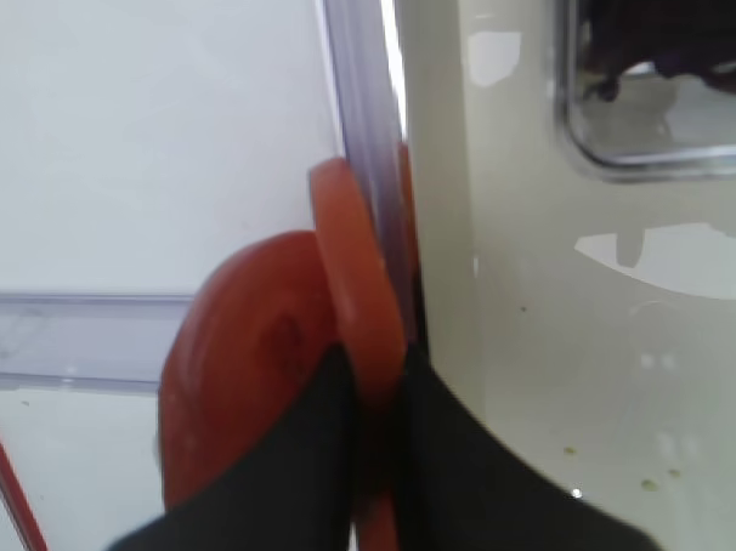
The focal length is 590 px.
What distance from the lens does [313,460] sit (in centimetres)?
7.6

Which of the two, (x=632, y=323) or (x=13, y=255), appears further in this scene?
(x=13, y=255)

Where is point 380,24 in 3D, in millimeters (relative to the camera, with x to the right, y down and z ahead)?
(3, -56, 132)

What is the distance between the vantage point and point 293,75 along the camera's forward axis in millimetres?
142

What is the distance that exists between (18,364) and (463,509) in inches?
7.93

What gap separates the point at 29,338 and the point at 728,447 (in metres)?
0.214

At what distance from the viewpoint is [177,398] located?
11.2 cm

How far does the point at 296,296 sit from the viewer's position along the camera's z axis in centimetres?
12.8

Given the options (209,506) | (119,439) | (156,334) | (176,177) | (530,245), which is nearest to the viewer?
(209,506)

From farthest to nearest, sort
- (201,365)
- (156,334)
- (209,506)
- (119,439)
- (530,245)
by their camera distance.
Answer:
(119,439), (156,334), (530,245), (201,365), (209,506)

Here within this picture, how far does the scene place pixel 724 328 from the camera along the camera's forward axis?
0.139 meters

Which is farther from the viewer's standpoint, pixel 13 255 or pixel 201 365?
pixel 13 255

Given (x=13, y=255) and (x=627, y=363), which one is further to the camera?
(x=13, y=255)

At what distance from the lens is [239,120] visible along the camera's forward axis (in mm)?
151

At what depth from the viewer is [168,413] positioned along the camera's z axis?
0.114 metres

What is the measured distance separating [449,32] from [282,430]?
0.091 meters

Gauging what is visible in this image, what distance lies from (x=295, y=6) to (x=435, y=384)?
0.092 meters

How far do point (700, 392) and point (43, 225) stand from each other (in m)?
0.189

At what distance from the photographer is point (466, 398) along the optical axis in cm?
16.7

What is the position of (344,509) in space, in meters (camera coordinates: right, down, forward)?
(-0.003, 0.032, 0.084)

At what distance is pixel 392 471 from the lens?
0.346ft

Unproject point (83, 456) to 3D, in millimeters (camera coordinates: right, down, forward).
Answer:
(-106, 67, 226)

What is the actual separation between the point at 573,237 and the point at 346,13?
0.240ft
